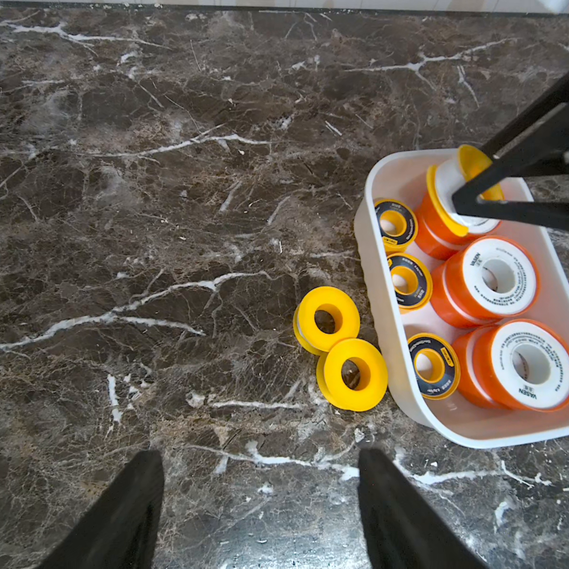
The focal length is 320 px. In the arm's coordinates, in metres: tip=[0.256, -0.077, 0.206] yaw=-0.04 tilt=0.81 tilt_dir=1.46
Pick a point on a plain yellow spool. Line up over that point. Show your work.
Plain yellow spool: at (354, 399)
Spot straight below the gripper: (240, 425)
Offset right in the image ≈ 0.097 m
Offset up in the image ≈ 0.020 m
Image right, in the arm's axes = (cos(yaw), sin(yaw)) = (cos(-0.04), sin(-0.04)) = (0.999, -0.040)
Image up, in the arm's axes = (-sin(yaw), cos(yaw)) = (0.040, 0.999)
Move = offset right · image right + offset up · image up = 0.097 · (0.999, -0.040) + 0.020 · (0.040, 0.999) = (0.098, 0.016) m
Goal = tip + move = (0.256, -0.077) + (0.098, 0.016) = (0.354, -0.061) m
Length of the move = √(0.098² + 0.016²) = 0.099 m
Lined up to begin with (within 0.02 m)? 0.099 ≥ 0.02, so no
